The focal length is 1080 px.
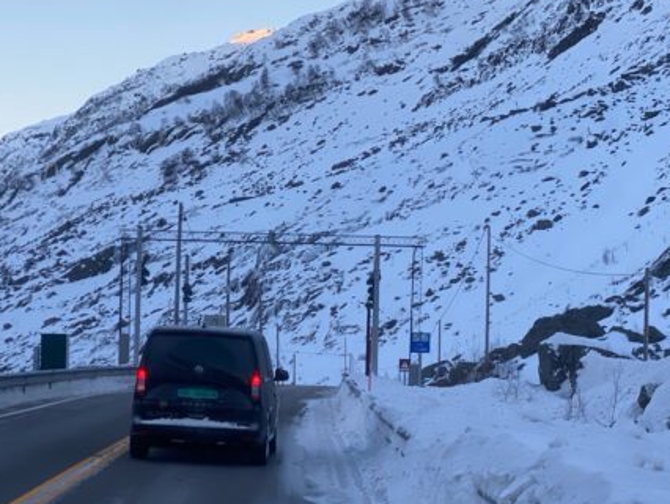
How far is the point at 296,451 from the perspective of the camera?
18.1 m

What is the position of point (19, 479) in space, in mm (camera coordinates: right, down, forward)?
(-3726, 2693, 12882)

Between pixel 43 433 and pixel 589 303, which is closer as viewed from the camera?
pixel 43 433

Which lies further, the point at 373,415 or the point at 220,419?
the point at 373,415

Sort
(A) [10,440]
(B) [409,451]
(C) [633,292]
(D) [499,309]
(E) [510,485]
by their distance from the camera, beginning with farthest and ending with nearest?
(D) [499,309] > (C) [633,292] > (A) [10,440] > (B) [409,451] > (E) [510,485]

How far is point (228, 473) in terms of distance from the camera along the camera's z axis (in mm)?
14345

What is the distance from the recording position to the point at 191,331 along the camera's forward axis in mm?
15364

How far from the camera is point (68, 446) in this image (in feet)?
55.5

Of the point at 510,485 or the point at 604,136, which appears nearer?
the point at 510,485

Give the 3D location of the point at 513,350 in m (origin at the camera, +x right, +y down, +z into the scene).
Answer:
(6.51, 3.58, 38.99)

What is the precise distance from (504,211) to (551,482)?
2582 inches

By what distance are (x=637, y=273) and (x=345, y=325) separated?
3096cm

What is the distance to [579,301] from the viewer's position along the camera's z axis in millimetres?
47075

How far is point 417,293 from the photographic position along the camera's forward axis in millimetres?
69644

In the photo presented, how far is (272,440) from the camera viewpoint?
55.5ft

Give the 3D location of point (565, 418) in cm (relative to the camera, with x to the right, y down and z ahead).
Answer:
(370, 266, 1709)

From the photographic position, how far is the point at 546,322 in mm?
38791

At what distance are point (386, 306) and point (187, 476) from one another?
58031 millimetres

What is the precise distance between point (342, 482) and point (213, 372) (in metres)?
2.55

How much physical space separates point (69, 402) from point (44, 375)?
244 centimetres

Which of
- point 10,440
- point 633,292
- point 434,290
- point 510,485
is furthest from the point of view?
point 434,290

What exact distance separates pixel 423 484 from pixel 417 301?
58.4m

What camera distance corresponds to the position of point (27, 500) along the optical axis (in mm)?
11262
